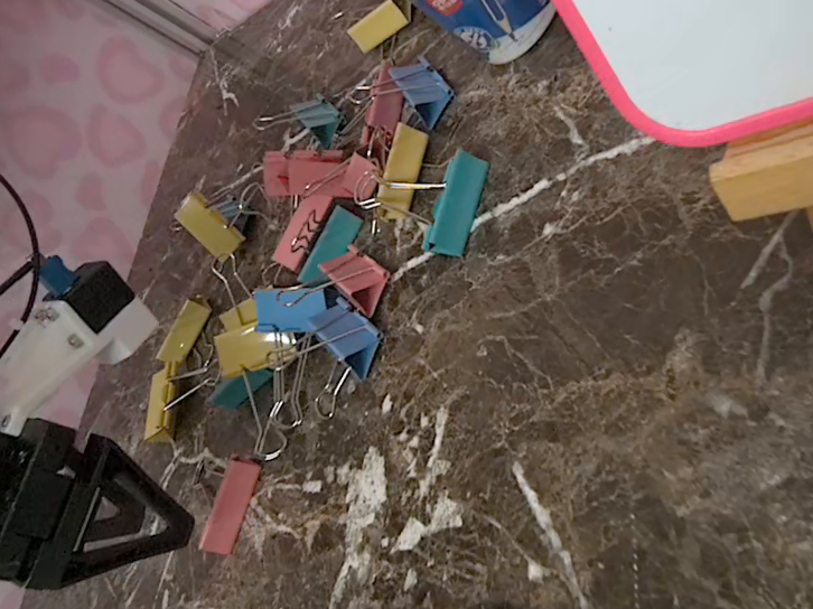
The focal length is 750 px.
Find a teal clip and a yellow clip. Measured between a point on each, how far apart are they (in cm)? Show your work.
Teal clip: at (452, 216), depth ≈ 39.7 cm
Yellow clip: at (206, 225), depth ≈ 57.6 cm
Offset in the image plane ≈ 20.0 cm
Depth offset = 57.6 - 39.7 = 17.9 cm
Total distance = sqrt(offset in the image plane^2 + depth offset^2) = sqrt(20.0^2 + 17.9^2) = 26.8 cm
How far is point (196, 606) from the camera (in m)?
0.460
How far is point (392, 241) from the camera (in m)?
0.451
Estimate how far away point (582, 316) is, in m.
0.324
